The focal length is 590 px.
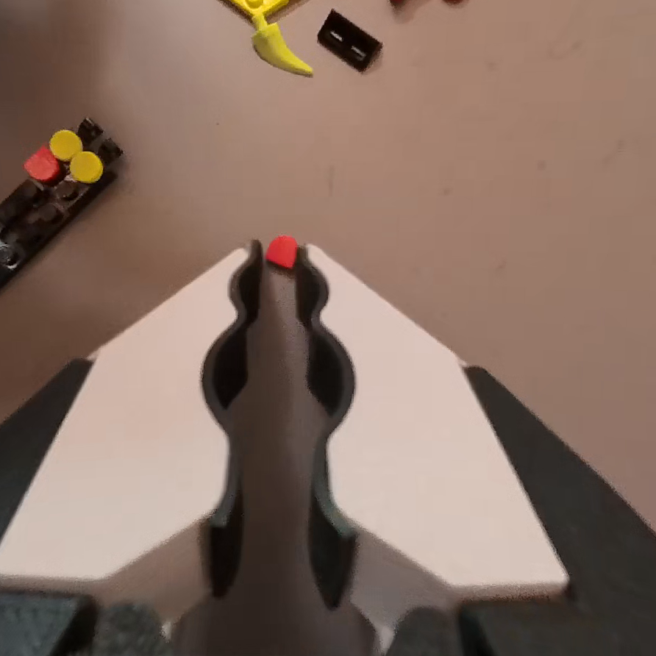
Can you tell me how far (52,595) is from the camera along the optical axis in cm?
6.2

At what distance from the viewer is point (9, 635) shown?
0.189 ft

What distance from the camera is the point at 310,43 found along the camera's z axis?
159mm

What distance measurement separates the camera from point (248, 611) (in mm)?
154

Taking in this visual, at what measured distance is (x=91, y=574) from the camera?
6.3 cm

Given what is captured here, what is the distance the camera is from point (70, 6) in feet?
0.515

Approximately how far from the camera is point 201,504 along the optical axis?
0.235 feet
